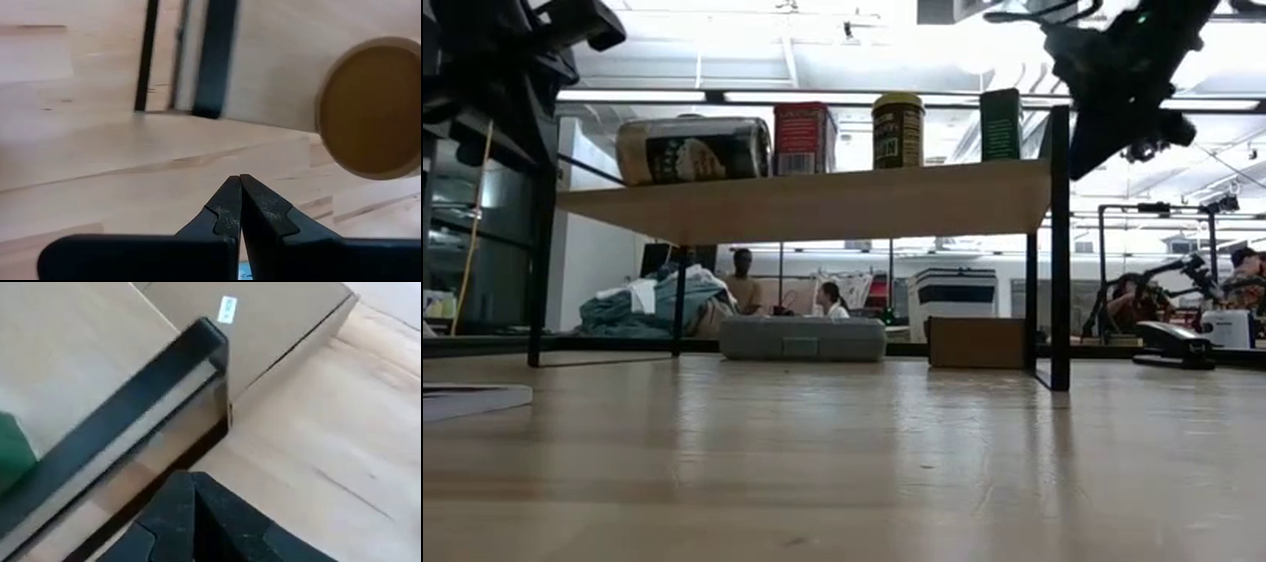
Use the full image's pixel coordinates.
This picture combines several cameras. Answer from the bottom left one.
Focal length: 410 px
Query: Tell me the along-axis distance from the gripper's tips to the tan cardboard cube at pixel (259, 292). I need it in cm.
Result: Estimated 17.0cm.
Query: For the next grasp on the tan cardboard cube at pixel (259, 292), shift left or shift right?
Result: right
